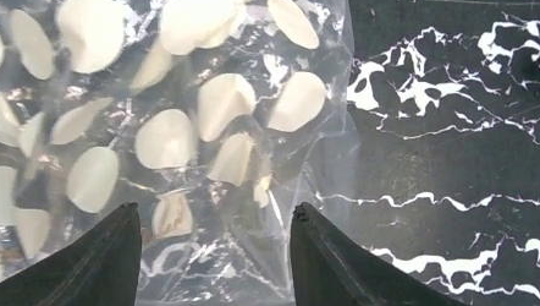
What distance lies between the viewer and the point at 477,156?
1.040 feet

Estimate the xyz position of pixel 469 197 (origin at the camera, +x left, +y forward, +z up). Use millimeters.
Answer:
(-114, 315, -26)

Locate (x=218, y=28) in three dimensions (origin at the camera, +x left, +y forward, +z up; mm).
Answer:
(20, 197, 47)

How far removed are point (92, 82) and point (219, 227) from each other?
0.085m

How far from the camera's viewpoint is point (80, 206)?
0.722 ft

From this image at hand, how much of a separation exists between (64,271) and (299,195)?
0.166m

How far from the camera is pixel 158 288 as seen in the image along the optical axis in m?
0.243

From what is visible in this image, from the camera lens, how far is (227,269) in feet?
0.814

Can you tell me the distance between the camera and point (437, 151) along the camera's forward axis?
31.3cm

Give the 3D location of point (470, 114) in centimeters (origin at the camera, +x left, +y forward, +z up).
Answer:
(-11.5, 31.7, 2.2)

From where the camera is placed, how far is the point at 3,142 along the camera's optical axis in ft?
0.757

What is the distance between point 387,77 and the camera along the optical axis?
309 mm

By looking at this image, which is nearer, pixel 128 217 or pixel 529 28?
pixel 128 217

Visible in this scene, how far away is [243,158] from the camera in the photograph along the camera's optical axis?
220 mm

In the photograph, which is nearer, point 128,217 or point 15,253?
point 128,217

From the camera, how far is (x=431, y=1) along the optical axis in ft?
1.035

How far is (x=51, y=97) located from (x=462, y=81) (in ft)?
0.750

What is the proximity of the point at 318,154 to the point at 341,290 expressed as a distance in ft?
0.527

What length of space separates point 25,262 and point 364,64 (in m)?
0.207

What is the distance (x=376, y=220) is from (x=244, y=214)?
0.323ft

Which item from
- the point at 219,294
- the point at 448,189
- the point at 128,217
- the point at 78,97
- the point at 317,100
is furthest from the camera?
the point at 448,189

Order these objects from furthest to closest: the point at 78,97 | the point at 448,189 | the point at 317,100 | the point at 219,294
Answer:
1. the point at 448,189
2. the point at 219,294
3. the point at 317,100
4. the point at 78,97
